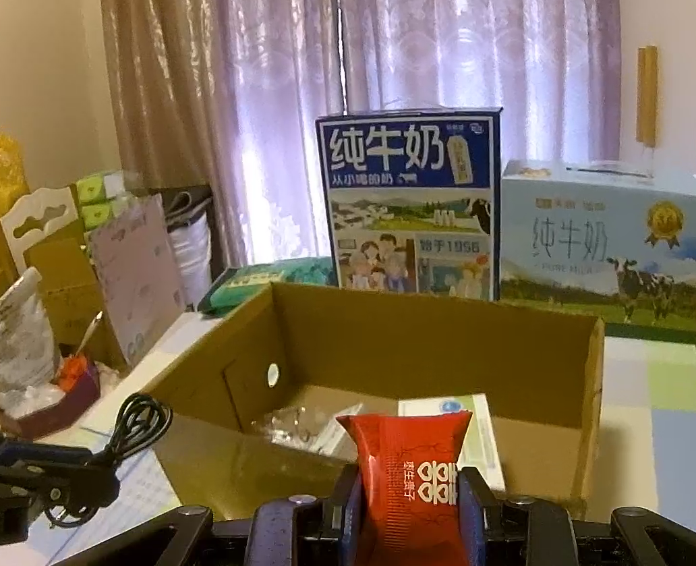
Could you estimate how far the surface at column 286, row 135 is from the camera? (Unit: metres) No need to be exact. Approx. 1.67 m
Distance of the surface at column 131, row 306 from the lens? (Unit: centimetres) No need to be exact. Approx. 134 cm
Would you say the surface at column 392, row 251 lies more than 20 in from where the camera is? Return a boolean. True
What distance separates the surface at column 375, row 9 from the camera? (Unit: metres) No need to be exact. Approx. 1.41 m
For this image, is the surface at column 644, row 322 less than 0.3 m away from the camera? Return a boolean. False
